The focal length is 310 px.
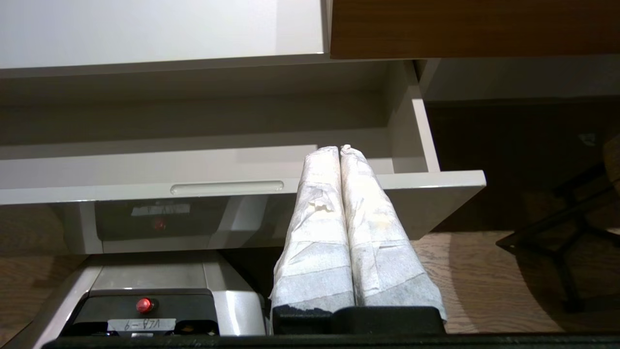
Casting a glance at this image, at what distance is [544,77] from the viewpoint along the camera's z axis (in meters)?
0.94

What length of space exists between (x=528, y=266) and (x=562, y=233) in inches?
6.39

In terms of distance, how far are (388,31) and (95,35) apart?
1.288 ft

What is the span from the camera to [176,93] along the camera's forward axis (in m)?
0.61

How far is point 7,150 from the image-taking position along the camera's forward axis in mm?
586

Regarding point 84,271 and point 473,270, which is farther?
point 473,270

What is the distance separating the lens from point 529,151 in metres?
0.98

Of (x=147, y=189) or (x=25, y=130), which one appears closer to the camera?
(x=147, y=189)

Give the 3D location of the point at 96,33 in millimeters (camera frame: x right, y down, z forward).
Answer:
(-298, -197, 426)

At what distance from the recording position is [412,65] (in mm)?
456

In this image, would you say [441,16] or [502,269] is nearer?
[441,16]

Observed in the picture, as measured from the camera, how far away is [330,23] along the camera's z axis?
0.37 m

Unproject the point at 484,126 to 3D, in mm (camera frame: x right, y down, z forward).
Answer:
(561, -165, 1018)

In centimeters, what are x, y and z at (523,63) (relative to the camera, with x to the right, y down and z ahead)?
(59.7, -32.2, 88.1)

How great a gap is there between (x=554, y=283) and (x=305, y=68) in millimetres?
841

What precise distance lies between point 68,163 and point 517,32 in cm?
74.0

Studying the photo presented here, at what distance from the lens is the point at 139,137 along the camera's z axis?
594mm

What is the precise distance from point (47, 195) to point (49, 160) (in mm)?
319

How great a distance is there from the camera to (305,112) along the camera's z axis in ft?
2.00

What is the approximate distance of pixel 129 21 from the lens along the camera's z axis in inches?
17.17

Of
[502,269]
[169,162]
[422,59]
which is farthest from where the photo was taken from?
[502,269]

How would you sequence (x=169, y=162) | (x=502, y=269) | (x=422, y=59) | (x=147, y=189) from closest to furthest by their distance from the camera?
(x=147, y=189), (x=422, y=59), (x=169, y=162), (x=502, y=269)

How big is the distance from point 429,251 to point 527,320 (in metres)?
0.28
